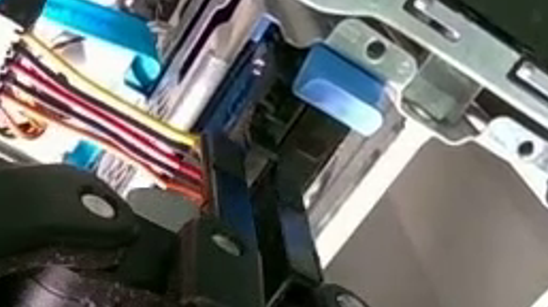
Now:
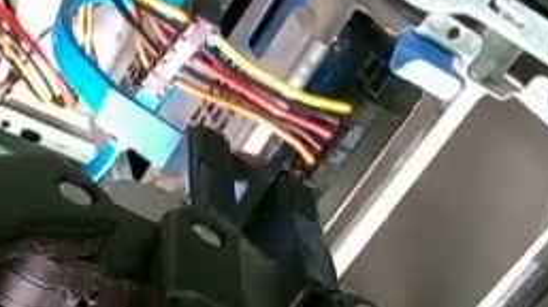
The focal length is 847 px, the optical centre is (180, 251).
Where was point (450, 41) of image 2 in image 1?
[372, 60]
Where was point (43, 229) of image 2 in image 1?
on the gripper
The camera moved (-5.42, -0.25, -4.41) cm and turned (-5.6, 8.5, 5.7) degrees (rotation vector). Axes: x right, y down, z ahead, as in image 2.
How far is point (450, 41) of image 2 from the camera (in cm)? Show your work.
Same point in image 1: (372, 60)
Lens distortion: small
With the camera's turn undone = (372, 60) rotated by (5.6, -8.5, -5.7) degrees = (223, -36)
Parallax in x = 223 - 450 = -227 px
Pixels from centre = 223 - 180 = 43 px
Depth = (focal length * move right - pixels from centre * move ahead) / parallax = (847 * (-5.42) - 43 * (-4.41)) / (-227) = (-4590.74 - (-189.63)) / (-227) = -4401.11 / (-227) = 19.4 cm
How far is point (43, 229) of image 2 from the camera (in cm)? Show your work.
Same point in image 1: it moves with the camera, so can't triangulate
Estimated depth: about 10.1 cm
